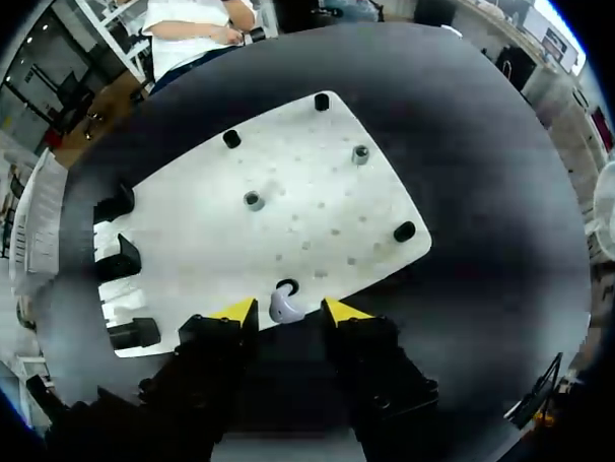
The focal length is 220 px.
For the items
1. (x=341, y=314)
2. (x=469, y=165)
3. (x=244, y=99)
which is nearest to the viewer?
(x=341, y=314)

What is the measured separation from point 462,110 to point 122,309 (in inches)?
15.67

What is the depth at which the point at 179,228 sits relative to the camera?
0.15 metres

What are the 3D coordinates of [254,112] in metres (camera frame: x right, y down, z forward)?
(-0.049, -0.110, 0.174)

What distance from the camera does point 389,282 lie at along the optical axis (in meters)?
0.13

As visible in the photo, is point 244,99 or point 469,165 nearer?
point 469,165

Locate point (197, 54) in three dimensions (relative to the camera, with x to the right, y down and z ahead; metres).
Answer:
(-0.412, -0.676, 0.529)

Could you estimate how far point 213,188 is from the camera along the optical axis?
0.15 m

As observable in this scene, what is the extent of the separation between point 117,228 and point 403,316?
0.856ft

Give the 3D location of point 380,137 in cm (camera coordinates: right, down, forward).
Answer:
(6.0, -7.5, 15.7)

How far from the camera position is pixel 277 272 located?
13.3cm

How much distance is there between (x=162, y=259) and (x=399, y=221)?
177 mm

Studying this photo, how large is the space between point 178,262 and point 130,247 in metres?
0.04

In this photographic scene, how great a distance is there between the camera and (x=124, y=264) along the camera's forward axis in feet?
0.40

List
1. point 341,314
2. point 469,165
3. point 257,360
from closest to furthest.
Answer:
point 341,314
point 257,360
point 469,165

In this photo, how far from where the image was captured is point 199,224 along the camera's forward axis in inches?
5.70

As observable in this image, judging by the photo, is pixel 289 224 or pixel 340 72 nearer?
pixel 289 224

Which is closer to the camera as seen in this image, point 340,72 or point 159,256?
point 159,256

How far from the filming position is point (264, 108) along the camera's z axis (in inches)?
6.85

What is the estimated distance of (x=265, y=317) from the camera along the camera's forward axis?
0.418 feet

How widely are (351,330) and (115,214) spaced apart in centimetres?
21.5

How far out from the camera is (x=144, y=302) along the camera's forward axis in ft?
0.44

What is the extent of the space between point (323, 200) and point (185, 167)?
12.2cm
